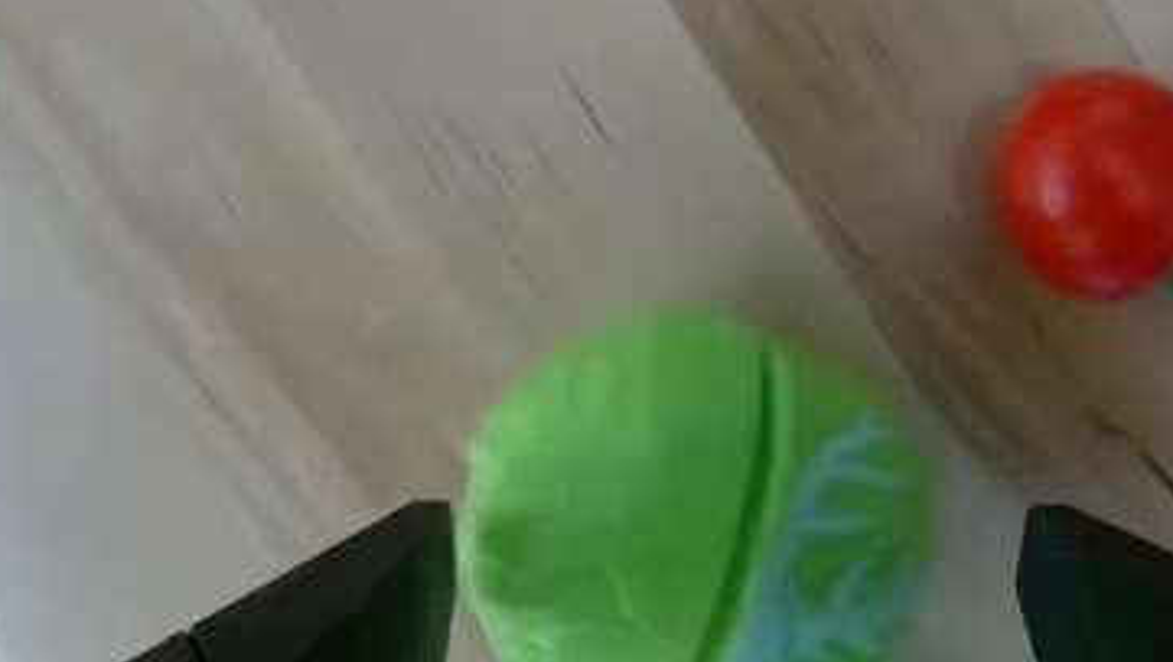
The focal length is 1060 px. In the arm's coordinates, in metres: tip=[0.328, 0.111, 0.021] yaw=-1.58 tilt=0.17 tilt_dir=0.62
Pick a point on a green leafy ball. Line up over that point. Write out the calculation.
Green leafy ball: pixel (698, 539)
Going straight down, the gripper lands at: (764, 559)
Offset right in the image ≈ -0.006 m
Offset up in the image ≈ 0.005 m
Image right, in the arm's axes = (cos(yaw), sin(yaw)) = (cos(-1.58), sin(-1.58)) = (-0.009, -1.000)
Image up, in the arm's axes = (-sin(yaw), cos(yaw)) = (1.000, -0.009)
Move = offset right × image right + offset up × image up = -0.006 × (-0.009, -1.000) + 0.005 × (1.000, -0.009) = (0.005, 0.006) m
Goal = tip + move = (0.328, 0.111) + (0.005, 0.006) = (0.333, 0.117) m
Distance to move = √(0.005² + 0.006²) = 0.008 m
Lined up to begin with (within 0.02 m)? 0.008 < 0.02, so yes
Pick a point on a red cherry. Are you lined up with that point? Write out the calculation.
Red cherry: pixel (1112, 184)
Going straight down, the gripper lands at: (764, 559)
Offset right in the image ≈ 0.037 m
Offset up in the image ≈ 0.037 m
Image right, in the arm's axes = (cos(yaw), sin(yaw)) = (cos(-1.58), sin(-1.58)) = (-0.009, -1.000)
Image up, in the arm's axes = (-sin(yaw), cos(yaw)) = (1.000, -0.009)
Move = offset right × image right + offset up × image up = 0.037 × (-0.009, -1.000) + 0.037 × (1.000, -0.009) = (0.037, -0.037) m
Goal = tip + move = (0.328, 0.111) + (0.037, -0.037) = (0.365, 0.074) m
Distance to move = √(0.037² + (-0.037)²) = 0.052 m
Lined up (within 0.02 m)? 0.052 ≥ 0.02, so no
